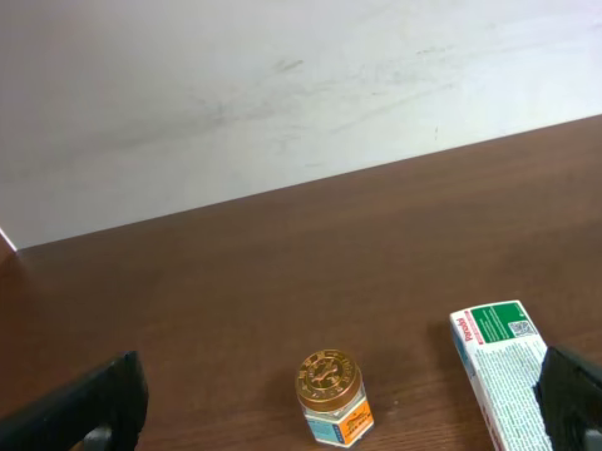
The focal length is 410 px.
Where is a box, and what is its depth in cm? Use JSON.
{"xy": [497, 337], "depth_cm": 26.7}
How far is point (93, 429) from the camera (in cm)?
7.6
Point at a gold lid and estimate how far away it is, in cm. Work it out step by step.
Position in the image: (329, 375)
Opposite edges: (296, 380), (360, 380)
Apparent size = 360 - 296 = 64 px
True size: about 3.9 cm
Distance = focal length * true size / apparent size = 410 * 3.9 / 64 = 25.0 cm
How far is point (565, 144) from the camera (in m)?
0.555
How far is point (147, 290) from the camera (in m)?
0.472
